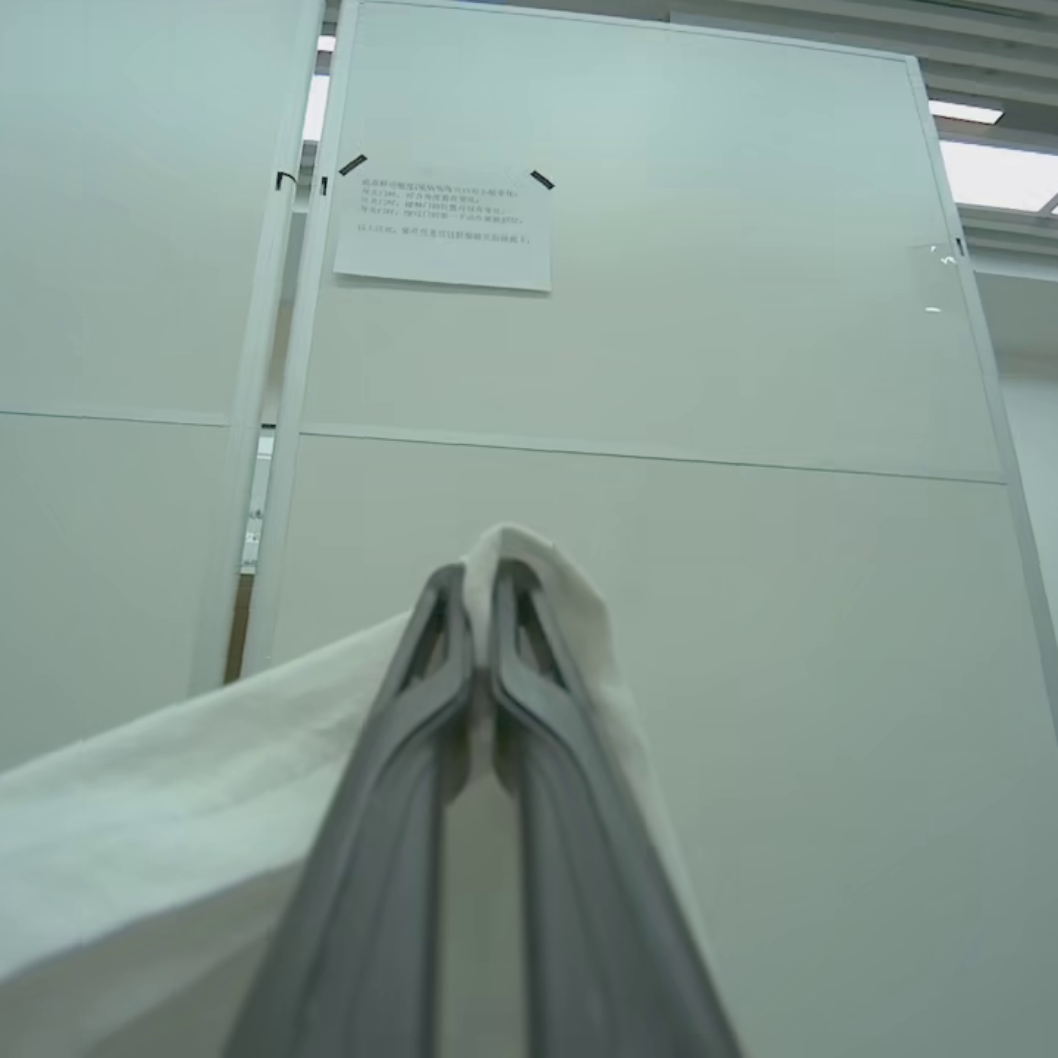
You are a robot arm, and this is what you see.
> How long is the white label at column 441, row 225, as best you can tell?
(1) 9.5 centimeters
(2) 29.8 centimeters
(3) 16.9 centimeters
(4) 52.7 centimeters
(2)
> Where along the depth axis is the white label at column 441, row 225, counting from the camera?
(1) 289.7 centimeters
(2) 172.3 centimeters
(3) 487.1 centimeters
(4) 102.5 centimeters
(4)
